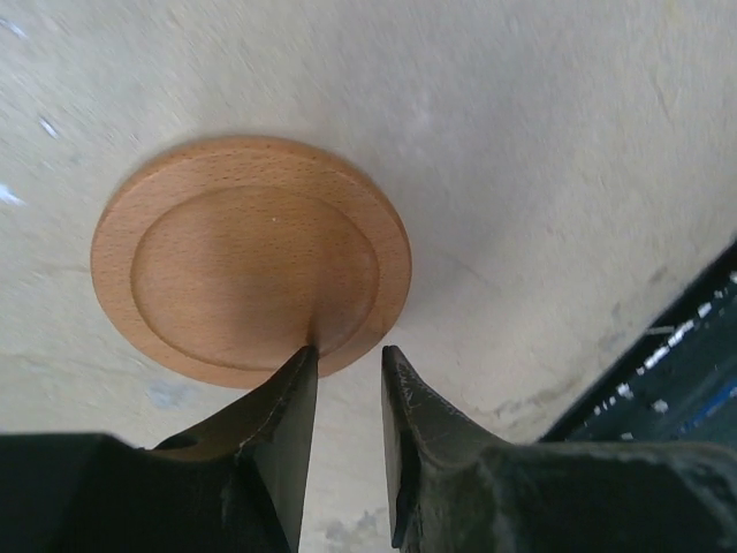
> I'd like to know the distance between the surface at (385, 115) and the surface at (65, 318). Measure in inches. A rough figure will do.
Roughly 4 in.
> Is the gap between the camera and the surface at (385, 115) smaller than 11 in?
Yes.
> How far is the light wooden coaster near (251, 259) from me, looking through this camera, in inches? A rough figure will do.
Roughly 5 in.
> Estimate how far from the lens the surface at (333, 522) is. Measure in inches. A rough figure will do.
Roughly 10 in.
> does the surface at (399, 233) sit further than 7 in away from the lens
No.
> How distant is the surface at (446, 209) from the surface at (101, 179), in inches? A rough figure will do.
Roughly 4 in.
> From the camera's point of view, is the surface at (101, 179) or the surface at (495, 221) farther away?
The surface at (495, 221).
